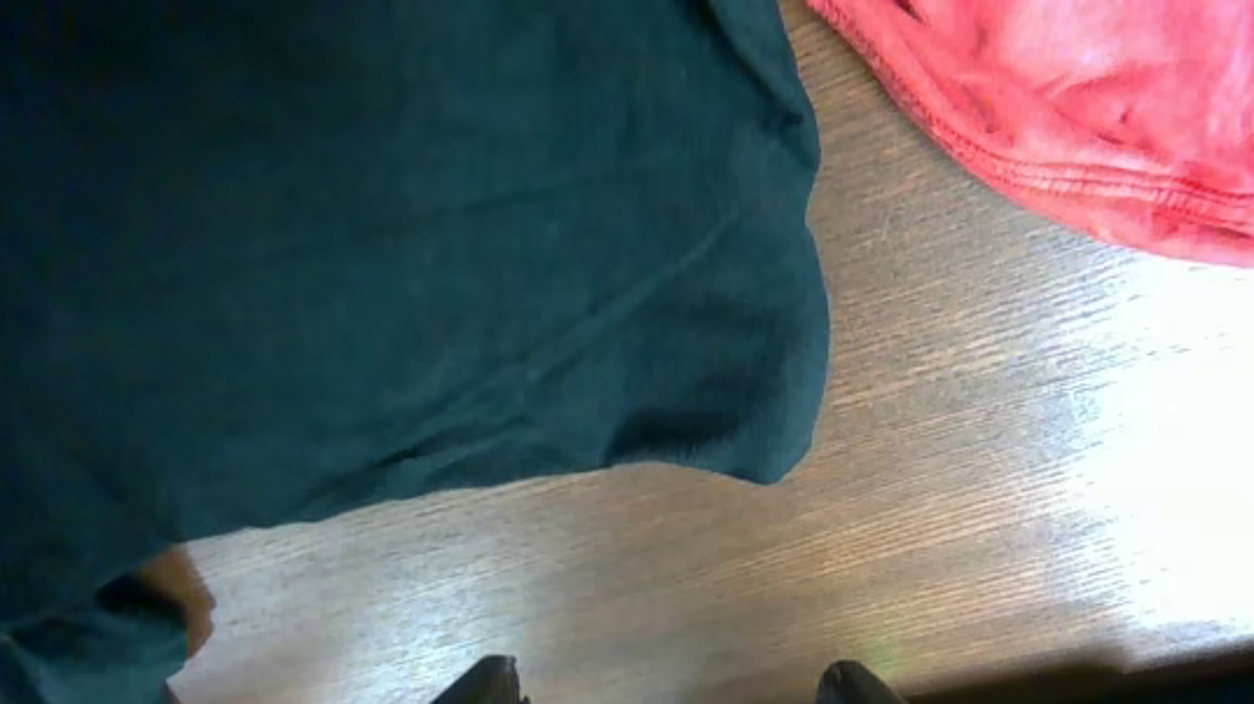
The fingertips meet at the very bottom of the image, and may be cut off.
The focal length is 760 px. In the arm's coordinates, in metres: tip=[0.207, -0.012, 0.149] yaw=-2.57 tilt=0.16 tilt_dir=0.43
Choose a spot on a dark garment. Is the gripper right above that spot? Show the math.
Dark garment: at (370, 253)
Spot straight below the gripper: (749, 344)
Offset right in the picture ~ -0.125 m
Offset up in the picture ~ 0.021 m
Picture right, in the arm's axes = (cos(yaw), sin(yaw)) = (cos(-2.57), sin(-2.57)) = (-0.841, -0.541)
Picture up, in the arm's axes = (-sin(yaw), cos(yaw)) = (0.541, -0.841)
Move = offset right * picture right + offset up * picture up = -0.125 * (-0.841, -0.541) + 0.021 * (0.541, -0.841) = (0.116, 0.050) m
Target = tip + move = (0.207, -0.012) + (0.116, 0.050) = (0.323, 0.038) m
Distance to move = sqrt(0.116**2 + 0.050**2) = 0.126 m
Lined up (within 0.02 m)? 0.126 >= 0.02, so no
